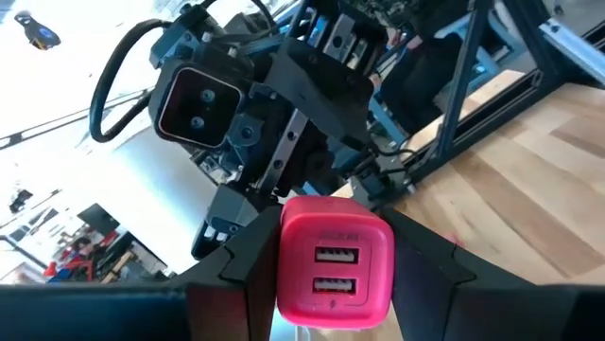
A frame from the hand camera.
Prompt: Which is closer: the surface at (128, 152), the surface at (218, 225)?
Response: surface at (218, 225)

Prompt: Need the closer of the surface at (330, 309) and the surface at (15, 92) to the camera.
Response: surface at (330, 309)

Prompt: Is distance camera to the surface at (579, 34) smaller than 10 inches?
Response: no

